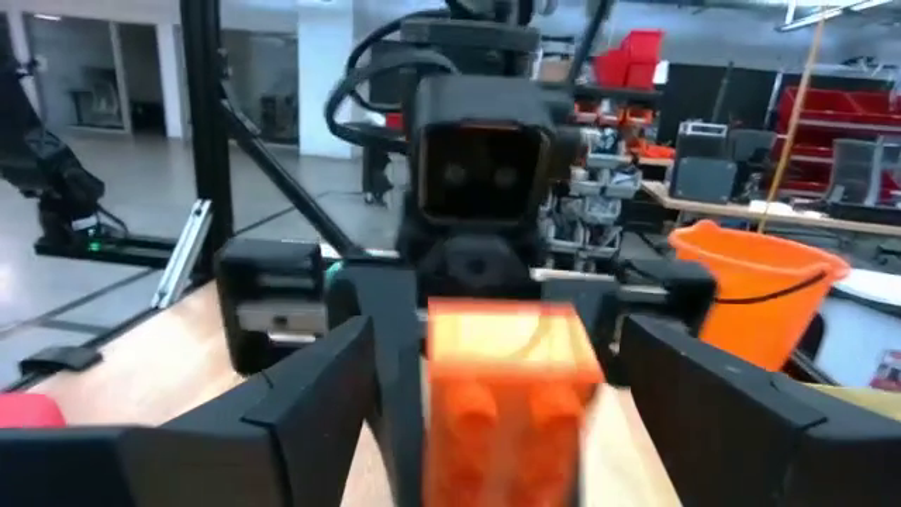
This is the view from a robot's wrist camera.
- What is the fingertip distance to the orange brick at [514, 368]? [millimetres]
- 18 millimetres in a straight line.
